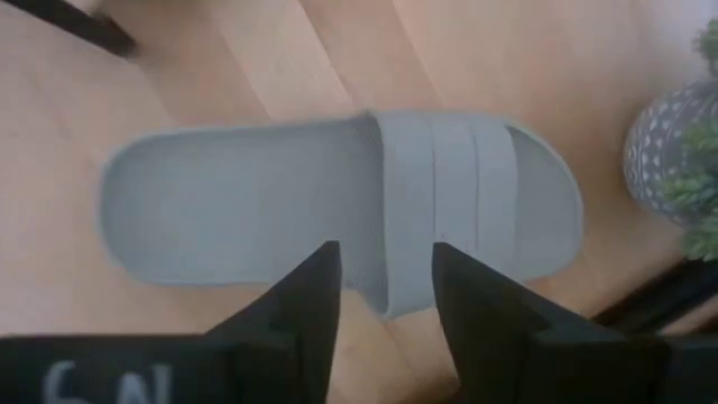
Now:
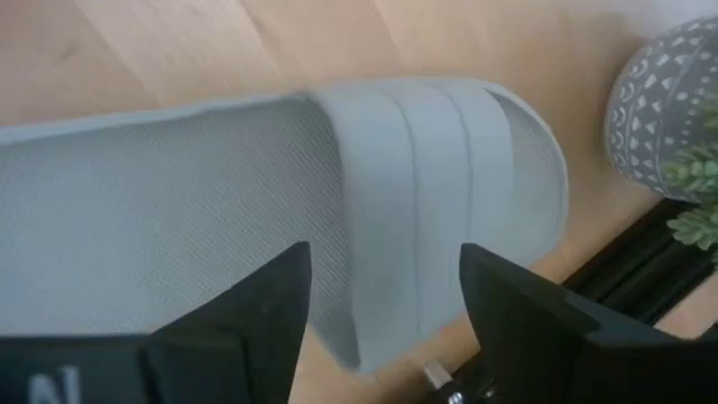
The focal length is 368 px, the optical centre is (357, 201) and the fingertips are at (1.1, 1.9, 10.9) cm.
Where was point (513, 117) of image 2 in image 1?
[526, 146]
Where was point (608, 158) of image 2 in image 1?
[631, 195]
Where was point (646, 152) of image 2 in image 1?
[657, 183]
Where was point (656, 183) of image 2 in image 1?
[672, 212]
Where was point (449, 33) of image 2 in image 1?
[478, 81]
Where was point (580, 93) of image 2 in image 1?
[596, 134]
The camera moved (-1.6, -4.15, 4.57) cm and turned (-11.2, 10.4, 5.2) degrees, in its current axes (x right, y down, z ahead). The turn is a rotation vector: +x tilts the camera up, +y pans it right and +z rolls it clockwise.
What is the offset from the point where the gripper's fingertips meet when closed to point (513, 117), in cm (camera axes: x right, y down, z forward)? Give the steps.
Same point in image 1: (526, 146)
Lens distortion: small
With the camera's turn undone = (526, 146) rotated by (11.2, -10.4, -5.2) degrees = (448, 63)
Disparity in x = 448 - 513 = -65 px
Pixels from centre = 448 - 357 = 91 px
Depth = (focal length × move right - pixels from centre × move ahead) / disparity = (368 × (-1.6) - 91 × 4.57) / (-65) = (-588.8 - 415.87) / (-65) = -1004.67 / (-65) = 15.5 cm
Right of the camera = (x - centre x) × depth / focal length = (513 - 357) × 15.5 / 368 = 6.6 cm
Down from the camera = (y - centre y) × depth / focal length = (117 - 201) × 15.5 / 368 = -3.5 cm
Offset = (right, down, depth) - fingertips = (6.6, -3.5, 15.5) - (1.1, 1.9, 10.9) = (5.5, -5.4, 4.6) cm
Is that point where the fingertips would close? no
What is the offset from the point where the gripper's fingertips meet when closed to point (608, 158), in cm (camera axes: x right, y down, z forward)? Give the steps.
Same point in image 1: (631, 195)
Lens distortion: small
With the camera's turn undone = (631, 195) rotated by (11.2, -10.4, -5.2) degrees = (540, 106)
Disparity in x = 540 - 608 = -68 px
Pixels from centre = 540 - 357 = 183 px
Depth = (focal length × move right - pixels from centre × move ahead) / disparity = (368 × (-1.6) - 183 × 4.57) / (-68) = (-588.8 - 836.31) / (-68) = -1425.11 / (-68) = 21.0 cm
Right of the camera ≈ 14.6 cm
Down from the camera ≈ -2.4 cm
Offset = (right, down, depth) - fingertips = (14.6, -2.4, 21.0) - (1.1, 1.9, 10.9) = (13.5, -4.3, 10.1) cm
Is that point where the fingertips would close? no
